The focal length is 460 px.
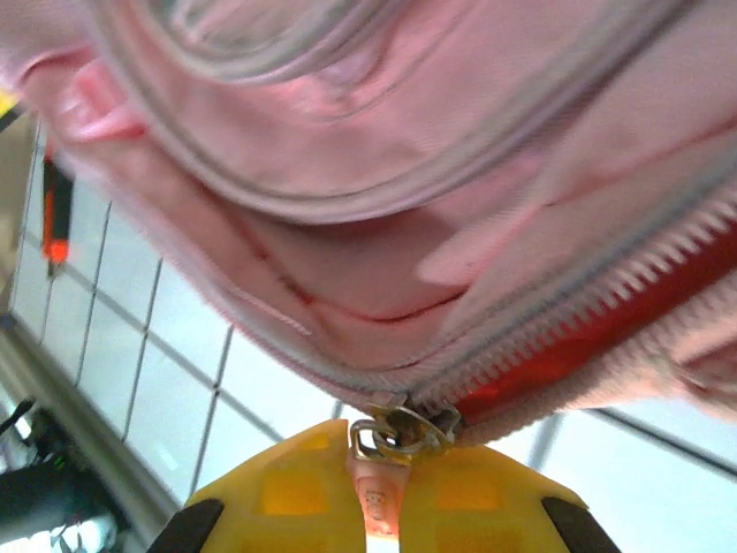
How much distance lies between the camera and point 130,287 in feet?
1.242

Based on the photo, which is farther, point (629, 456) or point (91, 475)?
point (91, 475)

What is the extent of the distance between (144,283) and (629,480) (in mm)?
349

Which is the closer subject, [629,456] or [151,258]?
[629,456]

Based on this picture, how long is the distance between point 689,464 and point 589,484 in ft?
0.113

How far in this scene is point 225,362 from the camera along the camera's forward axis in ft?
0.991

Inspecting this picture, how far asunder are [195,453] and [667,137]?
33.3 cm

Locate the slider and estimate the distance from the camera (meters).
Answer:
(401, 429), 0.085 meters

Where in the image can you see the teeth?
(612,288)

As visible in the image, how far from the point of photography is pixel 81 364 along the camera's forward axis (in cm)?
43.5

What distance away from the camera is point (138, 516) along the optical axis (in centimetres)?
36.6

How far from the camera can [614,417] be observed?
0.166m

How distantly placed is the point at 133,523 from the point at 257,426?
0.188m

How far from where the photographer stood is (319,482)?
0.070 meters

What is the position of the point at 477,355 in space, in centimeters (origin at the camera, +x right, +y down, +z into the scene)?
(2.0, 1.4, 8.4)

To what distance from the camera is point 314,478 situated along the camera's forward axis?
70mm

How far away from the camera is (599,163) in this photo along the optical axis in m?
0.085

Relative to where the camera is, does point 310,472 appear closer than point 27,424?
Yes

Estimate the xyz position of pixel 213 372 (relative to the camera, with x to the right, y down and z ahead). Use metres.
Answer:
(-0.105, 0.062, 0.309)
